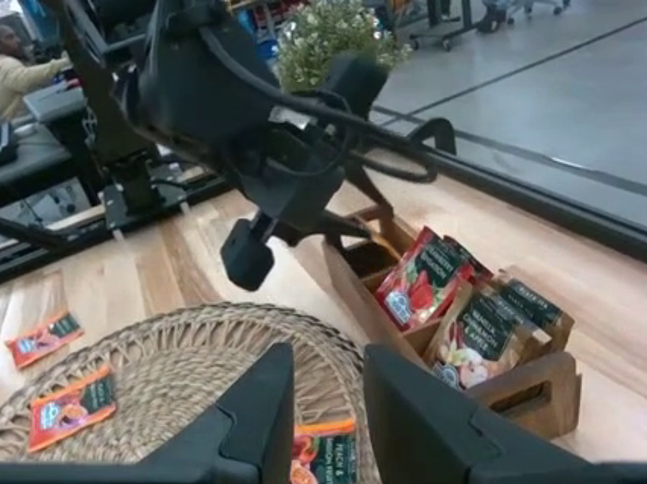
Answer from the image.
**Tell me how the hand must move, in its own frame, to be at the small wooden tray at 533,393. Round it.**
To get to the small wooden tray: 13 centimeters right, 10 centimeters down and 14 centimeters forward.

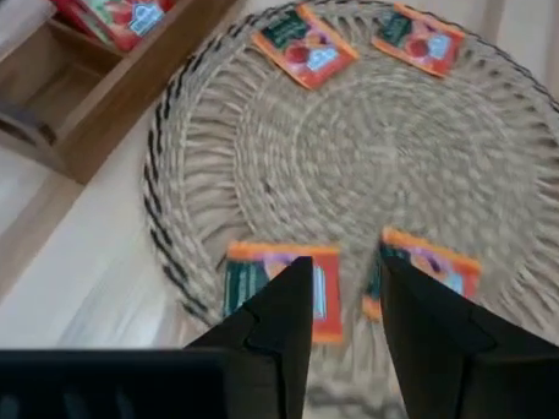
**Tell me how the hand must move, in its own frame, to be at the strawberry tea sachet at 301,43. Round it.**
To get to the strawberry tea sachet at 301,43: 2 centimeters left, 7 centimeters up and 29 centimeters forward.

